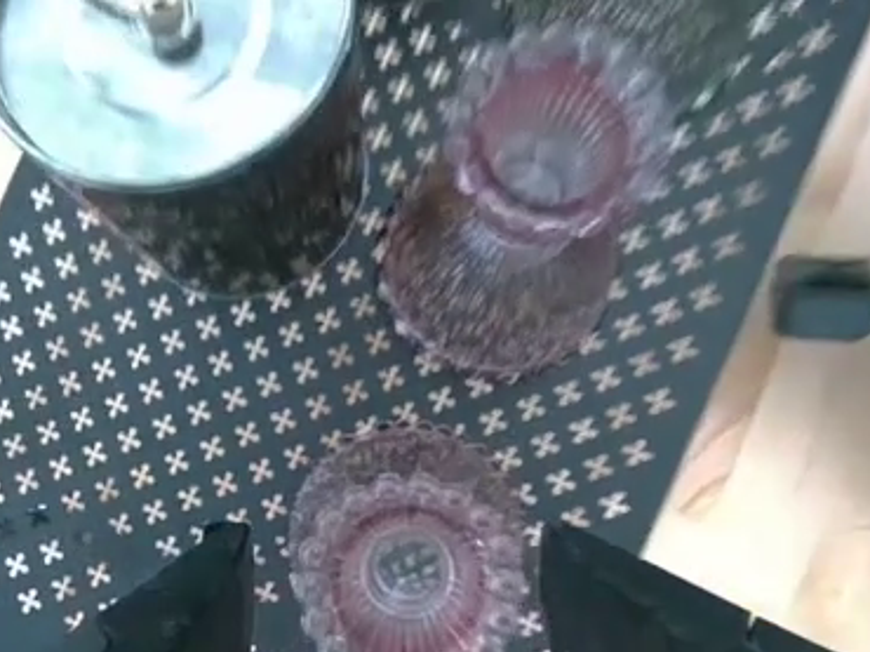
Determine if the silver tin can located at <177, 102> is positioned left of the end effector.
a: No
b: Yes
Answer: b
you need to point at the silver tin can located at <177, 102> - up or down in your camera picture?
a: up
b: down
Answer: a
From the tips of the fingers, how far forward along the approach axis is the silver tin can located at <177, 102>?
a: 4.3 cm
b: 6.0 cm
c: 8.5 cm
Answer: b
